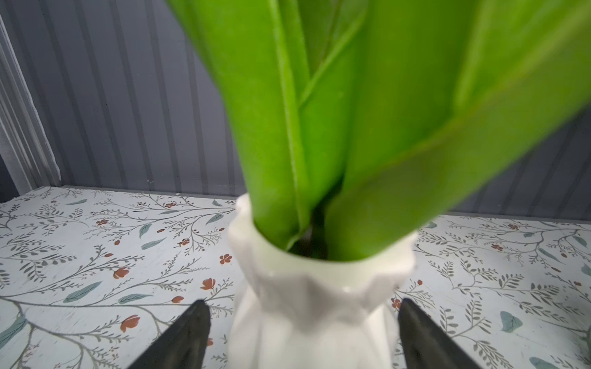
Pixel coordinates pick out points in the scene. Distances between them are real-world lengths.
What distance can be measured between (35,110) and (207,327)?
0.59 meters

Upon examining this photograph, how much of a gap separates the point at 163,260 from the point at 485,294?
1.292 ft

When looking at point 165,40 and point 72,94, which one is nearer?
point 165,40

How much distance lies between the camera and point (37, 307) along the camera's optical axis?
9.26 inches

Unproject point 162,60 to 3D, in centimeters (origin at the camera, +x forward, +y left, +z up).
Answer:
(38.8, 22.2, 19.6)

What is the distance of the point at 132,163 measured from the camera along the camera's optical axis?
1.529 ft

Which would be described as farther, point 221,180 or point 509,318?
point 221,180

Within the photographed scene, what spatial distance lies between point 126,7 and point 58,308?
39.5 centimetres

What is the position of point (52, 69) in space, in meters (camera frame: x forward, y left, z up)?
(0.404, 0.418, 0.187)

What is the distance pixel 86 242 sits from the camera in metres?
0.32

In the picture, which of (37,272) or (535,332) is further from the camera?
(37,272)

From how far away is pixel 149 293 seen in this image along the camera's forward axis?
0.837 ft

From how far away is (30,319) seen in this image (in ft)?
0.74

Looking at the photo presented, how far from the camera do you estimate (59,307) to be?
0.24m

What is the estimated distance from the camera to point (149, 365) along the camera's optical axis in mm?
65

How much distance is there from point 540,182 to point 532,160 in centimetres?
5.2

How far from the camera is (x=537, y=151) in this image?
0.41m
